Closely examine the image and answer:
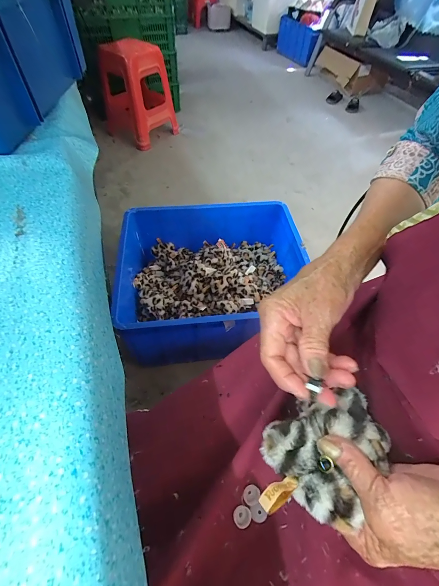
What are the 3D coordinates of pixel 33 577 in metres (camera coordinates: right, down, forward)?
(-0.076, 0.116, 0.111)

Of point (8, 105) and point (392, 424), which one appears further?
point (8, 105)

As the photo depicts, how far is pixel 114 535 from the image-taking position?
0.13 metres

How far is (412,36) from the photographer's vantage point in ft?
5.43

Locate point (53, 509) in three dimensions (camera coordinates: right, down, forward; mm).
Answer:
(-75, 98, 123)

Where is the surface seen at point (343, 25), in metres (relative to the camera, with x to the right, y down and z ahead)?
(0.851, -1.830, 1.861)

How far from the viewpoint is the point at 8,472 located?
0.13 metres

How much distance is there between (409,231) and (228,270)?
0.70 m

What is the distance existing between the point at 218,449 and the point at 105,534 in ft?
0.54

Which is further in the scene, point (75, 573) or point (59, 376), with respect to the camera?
point (59, 376)

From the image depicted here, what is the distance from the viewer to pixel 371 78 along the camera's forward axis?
1.91 metres

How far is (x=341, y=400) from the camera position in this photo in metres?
0.25

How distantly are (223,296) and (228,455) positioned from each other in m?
0.63

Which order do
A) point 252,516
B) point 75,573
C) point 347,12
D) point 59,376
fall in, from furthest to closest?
point 347,12 > point 252,516 > point 59,376 > point 75,573

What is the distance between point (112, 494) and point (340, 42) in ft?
8.97

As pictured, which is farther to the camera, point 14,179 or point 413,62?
point 413,62

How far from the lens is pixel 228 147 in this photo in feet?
5.77

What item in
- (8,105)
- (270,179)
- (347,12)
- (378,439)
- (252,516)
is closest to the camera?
(378,439)

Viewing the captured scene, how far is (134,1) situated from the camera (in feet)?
3.72

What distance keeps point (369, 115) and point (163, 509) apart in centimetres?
226.3

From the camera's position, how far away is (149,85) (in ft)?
4.78

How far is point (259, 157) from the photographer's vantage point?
1.70 meters

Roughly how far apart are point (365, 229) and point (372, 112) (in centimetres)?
203.7
